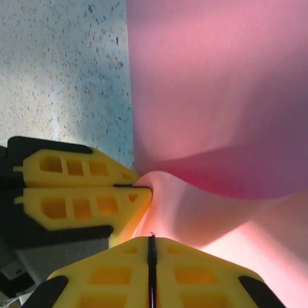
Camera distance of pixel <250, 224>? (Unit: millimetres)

98 mm

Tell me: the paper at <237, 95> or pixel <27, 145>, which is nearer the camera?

the paper at <237, 95>

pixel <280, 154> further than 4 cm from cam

yes

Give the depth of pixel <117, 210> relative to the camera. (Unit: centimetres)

11.2 cm

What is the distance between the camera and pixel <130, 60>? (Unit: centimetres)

12.5 cm

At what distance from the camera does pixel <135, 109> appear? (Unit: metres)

0.131 m

